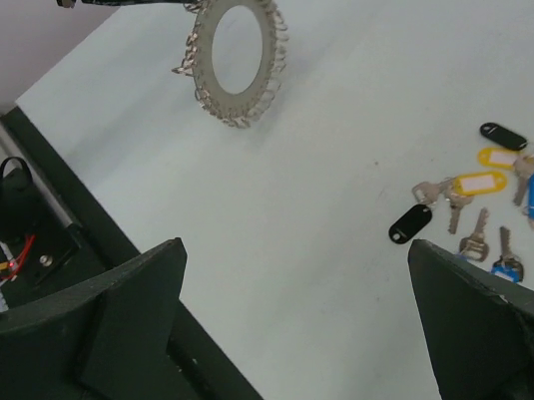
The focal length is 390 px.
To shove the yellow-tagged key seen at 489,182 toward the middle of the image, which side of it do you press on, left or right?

Right.

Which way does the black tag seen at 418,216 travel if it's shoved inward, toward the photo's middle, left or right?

Left.

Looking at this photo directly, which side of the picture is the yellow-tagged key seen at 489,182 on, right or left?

Right.

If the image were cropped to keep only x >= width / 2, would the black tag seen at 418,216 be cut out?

No.

